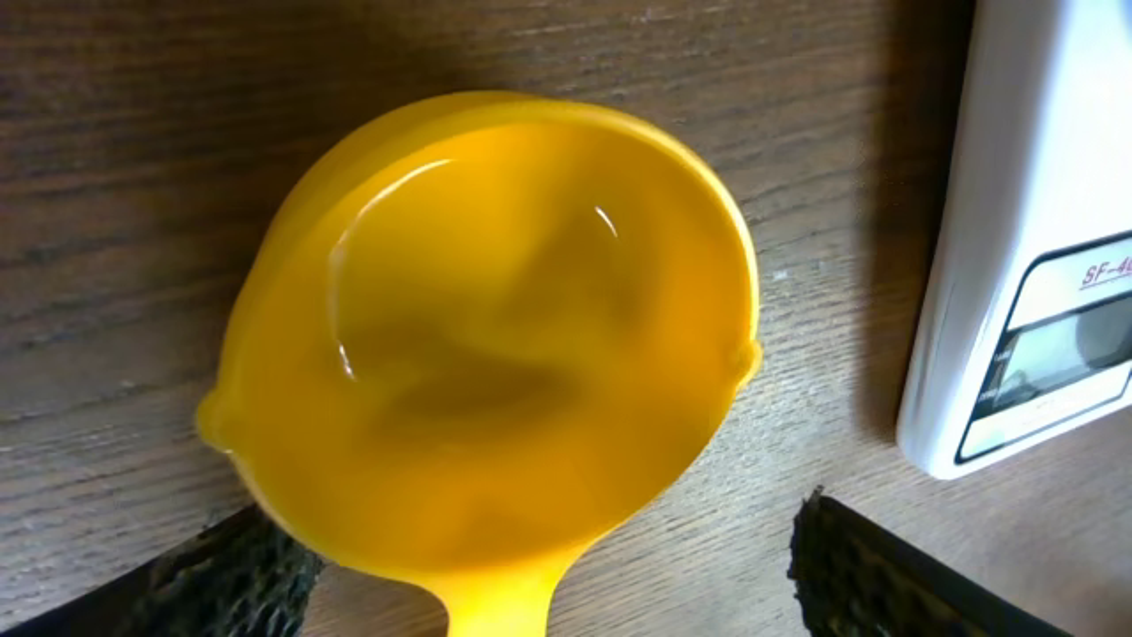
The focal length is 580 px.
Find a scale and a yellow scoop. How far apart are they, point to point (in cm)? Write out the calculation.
Scale: at (1019, 365), depth ≈ 13.0 cm
Yellow scoop: at (492, 354), depth ≈ 9.6 cm
Gap across the image ≈ 11.6 cm
Depth gap = 13.0 − 9.6 = 3.4 cm
Distance = √(gap across the image² + depth gap²) = √(11.6² + 3.4²) = 12.1 cm
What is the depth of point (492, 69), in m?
0.086
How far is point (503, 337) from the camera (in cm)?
9.5
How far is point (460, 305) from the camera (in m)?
0.091
